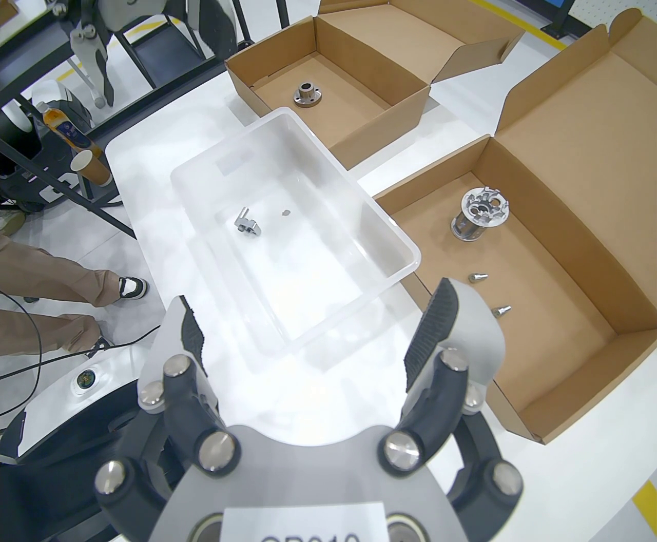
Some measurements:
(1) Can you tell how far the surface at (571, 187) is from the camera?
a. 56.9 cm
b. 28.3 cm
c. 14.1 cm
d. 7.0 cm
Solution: b
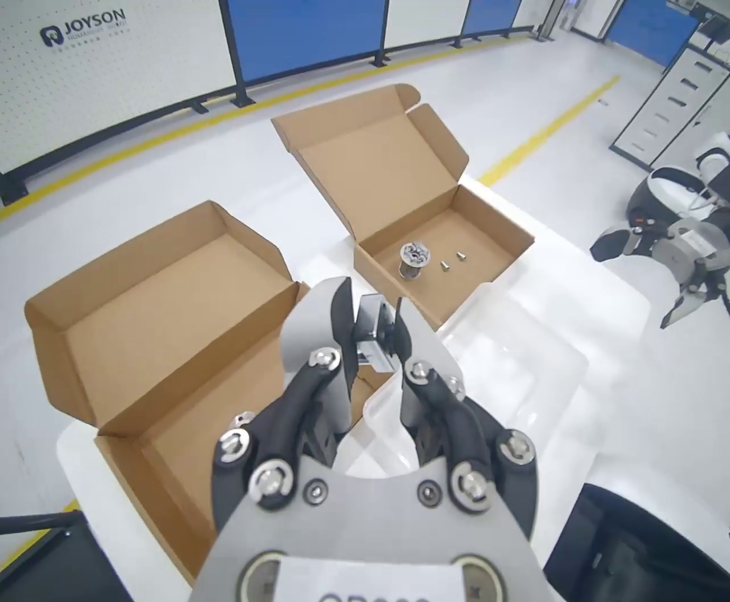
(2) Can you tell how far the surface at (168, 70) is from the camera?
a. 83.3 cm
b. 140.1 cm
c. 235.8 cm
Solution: b
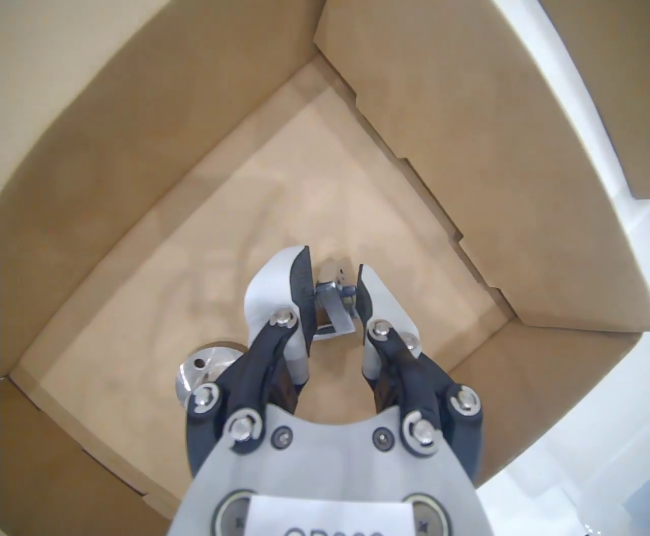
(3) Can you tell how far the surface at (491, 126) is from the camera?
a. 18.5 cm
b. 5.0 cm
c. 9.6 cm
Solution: c
